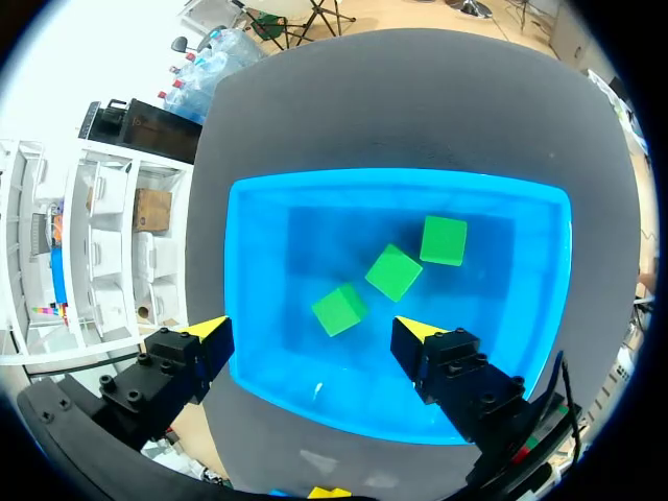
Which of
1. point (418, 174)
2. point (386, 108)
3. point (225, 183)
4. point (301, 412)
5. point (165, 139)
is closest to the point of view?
point (418, 174)

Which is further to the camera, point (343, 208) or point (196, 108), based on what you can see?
point (196, 108)

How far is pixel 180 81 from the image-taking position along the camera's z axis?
1003 mm

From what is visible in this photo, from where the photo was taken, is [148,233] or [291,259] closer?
[291,259]

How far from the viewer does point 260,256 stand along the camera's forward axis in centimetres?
17.9

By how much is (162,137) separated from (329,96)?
1382mm

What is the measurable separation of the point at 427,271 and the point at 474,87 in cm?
19.3

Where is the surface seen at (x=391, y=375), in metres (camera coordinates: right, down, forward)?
(0.064, 0.119, 0.167)

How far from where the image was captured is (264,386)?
155 millimetres

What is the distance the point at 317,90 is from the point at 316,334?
262 mm

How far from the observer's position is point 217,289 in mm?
264

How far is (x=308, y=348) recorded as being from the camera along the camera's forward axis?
0.201 meters

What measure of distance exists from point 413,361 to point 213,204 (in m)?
0.286

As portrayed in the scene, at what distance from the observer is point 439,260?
0.421 ft

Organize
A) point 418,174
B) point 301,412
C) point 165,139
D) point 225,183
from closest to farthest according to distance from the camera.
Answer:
point 418,174 → point 301,412 → point 225,183 → point 165,139

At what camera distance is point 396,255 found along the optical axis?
0.461ft

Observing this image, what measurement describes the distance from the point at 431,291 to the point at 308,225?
0.123 metres

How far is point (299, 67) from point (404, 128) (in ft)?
0.567

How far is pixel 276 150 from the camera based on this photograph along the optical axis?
0.746 ft

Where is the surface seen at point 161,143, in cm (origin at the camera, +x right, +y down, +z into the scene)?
(-99.7, -62.8, 100.6)

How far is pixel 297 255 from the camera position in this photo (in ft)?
0.680

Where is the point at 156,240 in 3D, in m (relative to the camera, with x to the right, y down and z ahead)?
(-0.977, -0.019, 1.045)
